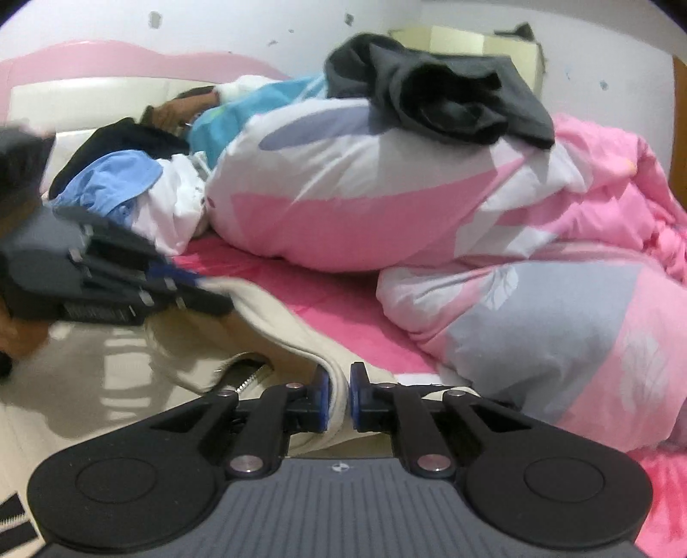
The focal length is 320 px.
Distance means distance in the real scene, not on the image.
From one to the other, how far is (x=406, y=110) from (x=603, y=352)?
9.77 inches

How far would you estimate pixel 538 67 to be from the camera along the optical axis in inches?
52.20

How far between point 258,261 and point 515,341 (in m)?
0.357

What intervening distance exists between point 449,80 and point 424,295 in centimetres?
20.7

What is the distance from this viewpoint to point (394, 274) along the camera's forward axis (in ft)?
1.072

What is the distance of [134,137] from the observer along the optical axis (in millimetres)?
399

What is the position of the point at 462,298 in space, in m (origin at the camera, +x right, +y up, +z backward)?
(0.105, -0.003, -0.268)

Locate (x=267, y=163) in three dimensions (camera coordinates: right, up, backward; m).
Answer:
(-0.076, 0.135, -0.303)

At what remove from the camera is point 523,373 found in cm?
21.3

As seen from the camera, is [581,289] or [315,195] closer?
[581,289]

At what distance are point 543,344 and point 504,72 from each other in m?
0.321

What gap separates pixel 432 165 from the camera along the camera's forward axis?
0.866 feet

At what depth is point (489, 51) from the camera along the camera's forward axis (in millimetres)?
1383

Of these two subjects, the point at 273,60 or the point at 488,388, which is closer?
the point at 488,388

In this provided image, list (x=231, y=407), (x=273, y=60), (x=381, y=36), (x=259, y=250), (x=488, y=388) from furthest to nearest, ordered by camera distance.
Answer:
(x=273, y=60) > (x=259, y=250) > (x=381, y=36) > (x=488, y=388) > (x=231, y=407)

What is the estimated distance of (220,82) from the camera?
1052 millimetres

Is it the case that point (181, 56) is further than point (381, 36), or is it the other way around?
point (181, 56)

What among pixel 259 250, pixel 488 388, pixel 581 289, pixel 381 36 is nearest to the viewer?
pixel 581 289

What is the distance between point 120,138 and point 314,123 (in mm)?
345

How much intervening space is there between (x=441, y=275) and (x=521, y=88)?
26.2 centimetres

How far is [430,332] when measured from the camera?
291 millimetres

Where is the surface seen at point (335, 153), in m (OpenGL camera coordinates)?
(-0.006, 0.136, -0.286)

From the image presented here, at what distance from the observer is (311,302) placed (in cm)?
37.4
